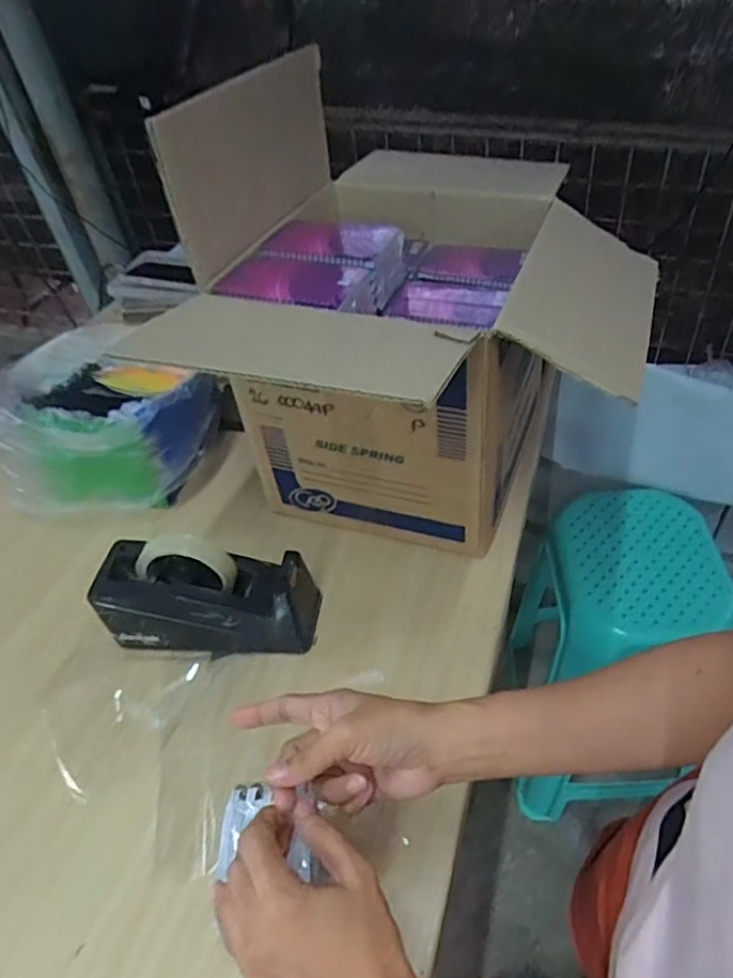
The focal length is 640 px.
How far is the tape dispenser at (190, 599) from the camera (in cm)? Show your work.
Edge pixels: (87, 591), (320, 609)
Real span ~ 23.3 cm
Span in the image = sqrt((320 - 87)**2 + (609 - 591)**2) = 234 px
Depth = focal length * real span / span in the image = 640 * 23.3 / 234 = 63.7 cm
